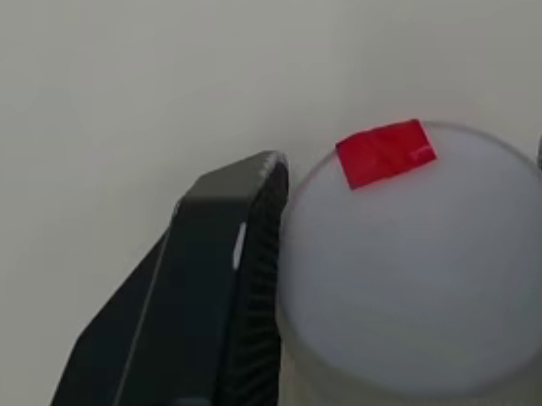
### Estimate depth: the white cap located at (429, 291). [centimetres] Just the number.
7.9

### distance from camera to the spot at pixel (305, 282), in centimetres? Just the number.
8.4

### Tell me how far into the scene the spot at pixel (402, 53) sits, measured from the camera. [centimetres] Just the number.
12.6

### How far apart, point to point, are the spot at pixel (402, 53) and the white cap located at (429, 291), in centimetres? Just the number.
5.8

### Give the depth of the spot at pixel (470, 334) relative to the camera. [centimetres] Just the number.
7.6

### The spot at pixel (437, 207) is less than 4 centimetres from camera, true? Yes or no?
No

